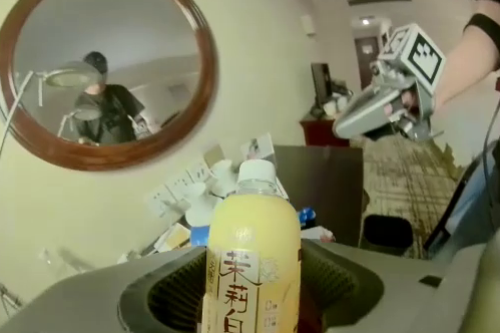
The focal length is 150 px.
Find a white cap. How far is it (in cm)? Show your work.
Pixel: (257, 172)
Edges: (239, 171), (275, 172)
Apparent size = √((275 − 239)² + (172 − 171)²) = 36 px
Actual size ≈ 2.9 cm
Depth = focal length × actual size / apparent size = 150 × 2.9 / 36 = 12.1 cm
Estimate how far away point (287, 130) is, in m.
1.18
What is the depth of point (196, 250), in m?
0.10
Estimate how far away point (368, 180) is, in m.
1.36
